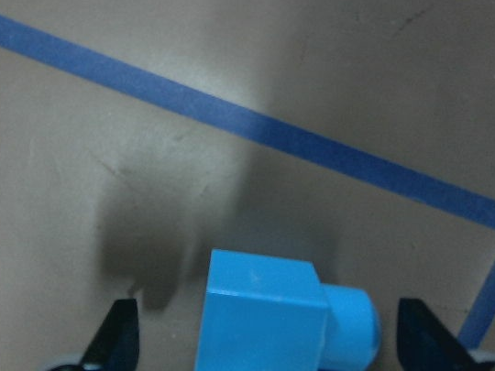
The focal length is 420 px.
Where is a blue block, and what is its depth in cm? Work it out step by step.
Location: (270, 320)
Endpoints: (203, 309), (376, 333)
Apparent size = √((376 - 203)² + (333 - 309)²) = 175 px
Actual size ≈ 5.6 cm
Distance = focal length × actual size / apparent size = 420 × 5.6 / 175 = 13.4 cm
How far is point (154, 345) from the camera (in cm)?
16.4
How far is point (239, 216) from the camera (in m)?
0.155
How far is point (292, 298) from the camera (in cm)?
13.0
